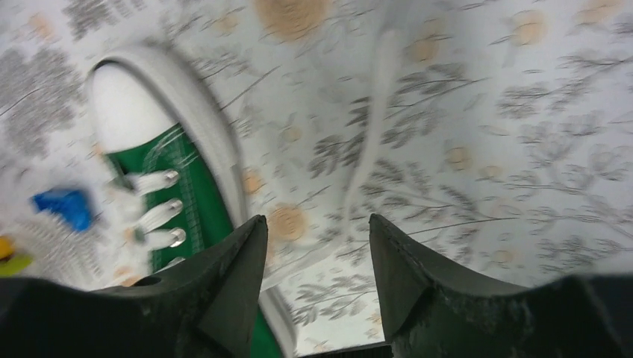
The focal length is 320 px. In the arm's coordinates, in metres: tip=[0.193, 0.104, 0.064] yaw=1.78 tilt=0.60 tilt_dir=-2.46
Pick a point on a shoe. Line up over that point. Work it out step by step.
Shoe: at (166, 145)
Going straight down, the gripper lands at: (348, 179)
Offset right in the image: about -0.097 m
Offset up in the image: about 0.026 m
Image right, in the arm's axes = (cos(yaw), sin(yaw)) = (cos(1.78), sin(1.78)) = (-0.208, 0.978)
Image up, in the arm's axes = (-sin(yaw), cos(yaw)) = (-0.978, -0.208)
Move = offset right * image right + offset up * image up = -0.097 * (-0.208, 0.978) + 0.026 * (-0.978, -0.208) = (-0.005, -0.100) m
New position = tip + move = (0.193, 0.104) + (-0.005, -0.100) = (0.188, 0.004) m
Length of the move = sqrt((-0.005)^2 + (-0.100)^2) = 0.100 m
Lined up already (within 0.02 m)? 0.100 >= 0.02, so no
